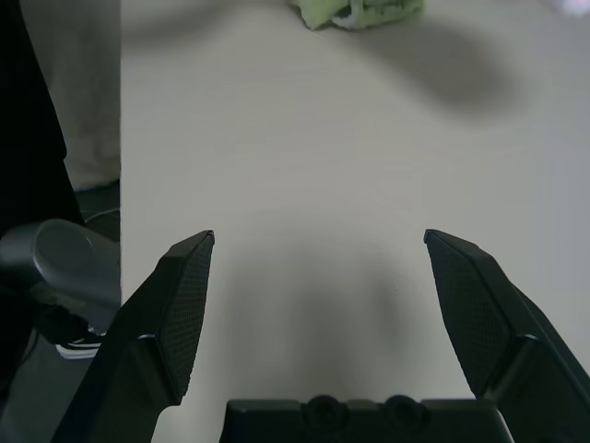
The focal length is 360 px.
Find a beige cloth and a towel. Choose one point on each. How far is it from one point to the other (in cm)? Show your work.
Beige cloth: at (75, 34), depth ≈ 88.1 cm
Towel: at (348, 14), depth ≈ 39.1 cm
Offset in the image plane ≈ 63.4 cm
Depth offset = 88.1 − 39.1 = 49.0 cm
Total distance = √(offset in the image plane² + depth offset²) = √(63.4² + 49.0²) = 80.1 cm
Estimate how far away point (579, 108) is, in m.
0.32
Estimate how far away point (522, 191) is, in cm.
25.4
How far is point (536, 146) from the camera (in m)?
0.28
